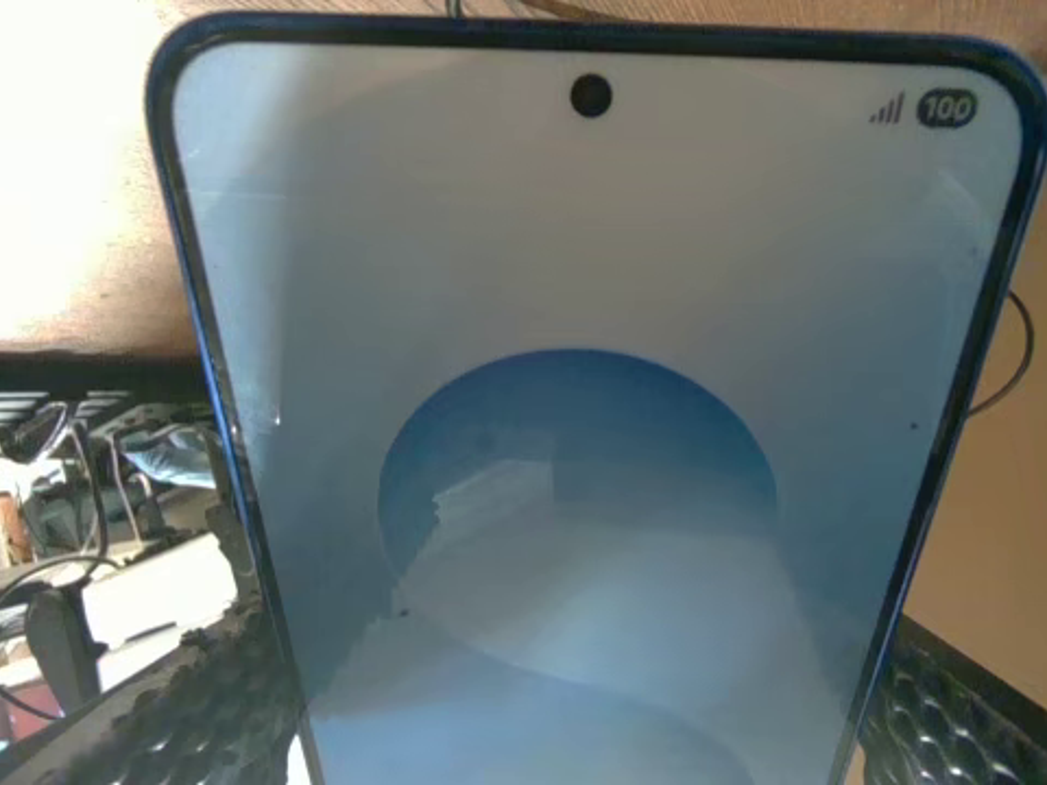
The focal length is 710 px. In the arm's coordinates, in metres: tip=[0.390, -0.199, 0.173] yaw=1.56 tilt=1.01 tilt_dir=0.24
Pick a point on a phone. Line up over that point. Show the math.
Phone: at (596, 260)
Spot straight below the gripper: (582, 644)
Offset right in the picture ≈ 0.016 m
Offset up in the picture ≈ 0.038 m
Picture right, in the arm's axes = (cos(yaw), sin(yaw)) = (cos(1.56), sin(1.56)) = (0.011, 1.000)
Picture up, in the arm's axes = (-sin(yaw), cos(yaw)) = (-1.000, 0.011)
Move = offset right * picture right + offset up * picture up = 0.016 * (0.011, 1.000) + 0.038 * (-1.000, 0.011) = (-0.038, 0.016) m
Goal = tip + move = (0.390, -0.199) + (-0.038, 0.016) = (0.352, -0.183) m
Distance to move = sqrt((-0.038)^2 + 0.016^2) = 0.041 m
Lined up to begin with (within 0.02 m)? 0.041 >= 0.02, so no
